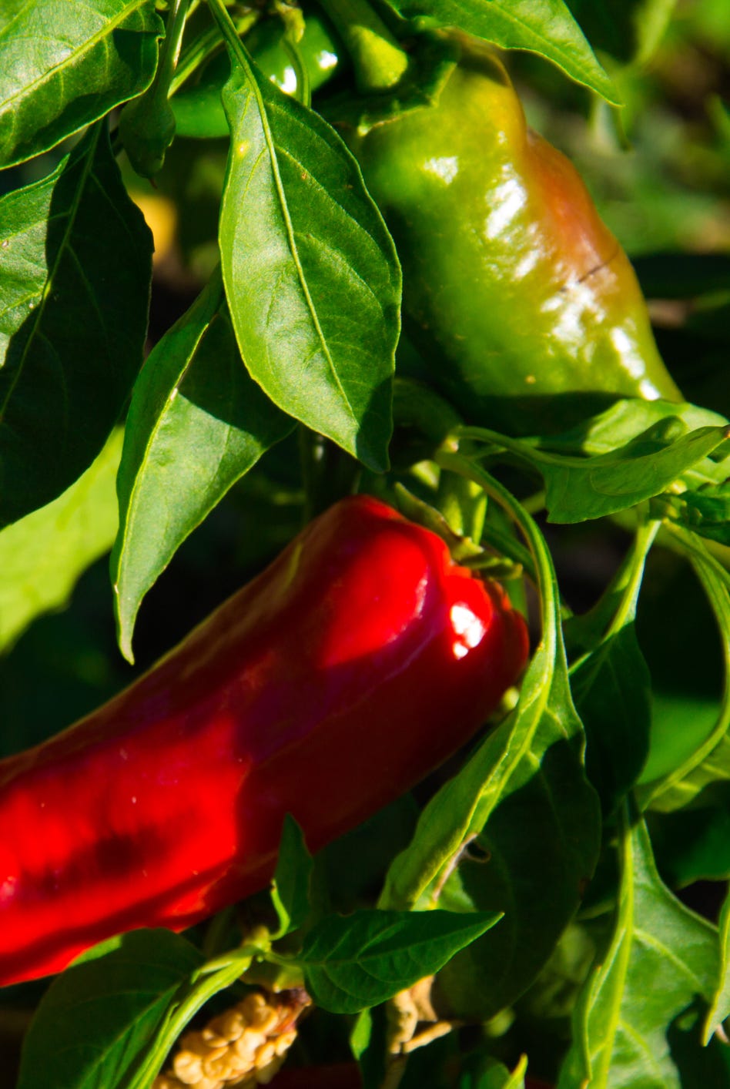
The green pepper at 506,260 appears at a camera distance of 389 millimeters.
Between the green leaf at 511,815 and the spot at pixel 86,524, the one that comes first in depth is the green leaf at 511,815.
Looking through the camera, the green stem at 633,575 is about 384 millimeters away.
